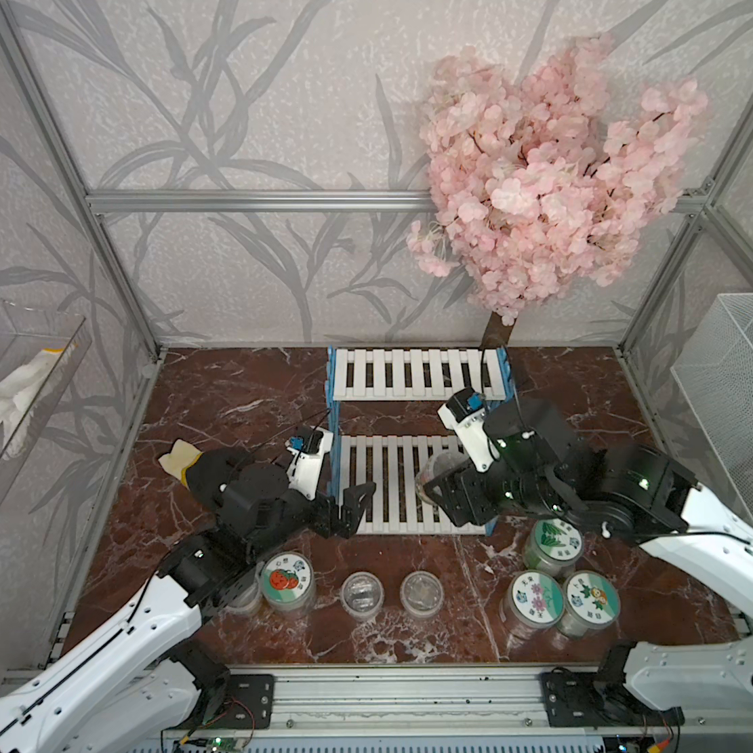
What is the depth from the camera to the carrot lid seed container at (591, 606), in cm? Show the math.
Edges: (564, 600), (618, 612)
Actual span ≈ 8.1 cm
Apparent span = √((618 − 564)² + (612 − 600)²) = 55 px
Focal length ≈ 500 px
Depth = focal length × actual span / apparent span = 500 × 8.1 / 55 = 73.6 cm
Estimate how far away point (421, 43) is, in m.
0.787
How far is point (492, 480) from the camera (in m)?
0.551
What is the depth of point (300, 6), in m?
0.747
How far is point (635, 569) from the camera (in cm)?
88.8
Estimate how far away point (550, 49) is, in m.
0.795
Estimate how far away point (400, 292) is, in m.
1.161
